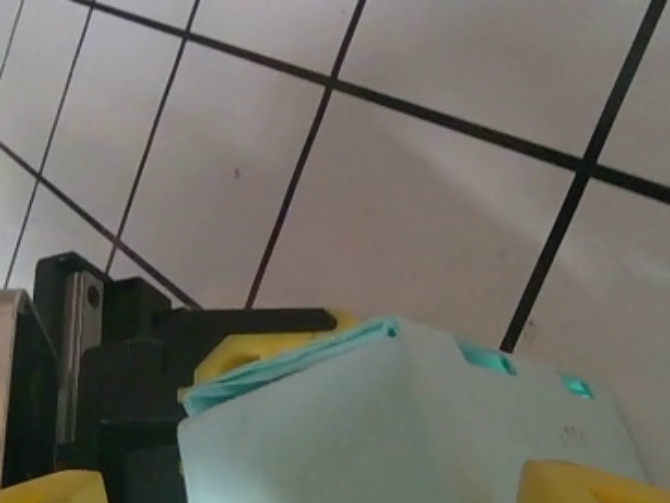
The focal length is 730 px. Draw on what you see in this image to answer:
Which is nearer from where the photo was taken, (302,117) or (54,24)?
(302,117)

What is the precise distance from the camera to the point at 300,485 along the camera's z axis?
101mm

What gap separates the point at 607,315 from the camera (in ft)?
0.594

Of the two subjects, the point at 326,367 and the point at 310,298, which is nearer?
the point at 326,367

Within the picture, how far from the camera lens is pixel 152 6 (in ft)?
1.128

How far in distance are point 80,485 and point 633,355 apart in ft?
0.444

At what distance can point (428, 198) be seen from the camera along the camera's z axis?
8.71 inches

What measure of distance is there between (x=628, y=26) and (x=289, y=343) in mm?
116

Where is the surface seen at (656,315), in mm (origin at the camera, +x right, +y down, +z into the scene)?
(74, 15, 173)

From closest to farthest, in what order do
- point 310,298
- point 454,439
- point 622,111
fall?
1. point 454,439
2. point 622,111
3. point 310,298

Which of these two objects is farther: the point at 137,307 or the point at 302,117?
the point at 302,117

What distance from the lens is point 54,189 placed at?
39.0 cm

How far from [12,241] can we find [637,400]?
35.9 cm

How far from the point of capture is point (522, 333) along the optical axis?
195 millimetres

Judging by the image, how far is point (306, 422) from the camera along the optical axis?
0.344ft

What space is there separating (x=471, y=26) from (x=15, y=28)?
0.350m

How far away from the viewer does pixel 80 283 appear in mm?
182

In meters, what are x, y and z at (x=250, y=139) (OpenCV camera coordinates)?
(-0.033, -0.043, 0.281)

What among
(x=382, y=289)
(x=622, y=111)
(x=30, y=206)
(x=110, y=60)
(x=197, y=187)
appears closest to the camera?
(x=622, y=111)

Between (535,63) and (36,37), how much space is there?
34.0cm

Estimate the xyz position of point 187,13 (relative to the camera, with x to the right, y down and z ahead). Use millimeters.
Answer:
(-66, -107, 322)

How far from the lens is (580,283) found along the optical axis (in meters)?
0.187

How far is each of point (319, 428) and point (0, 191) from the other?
0.396 m
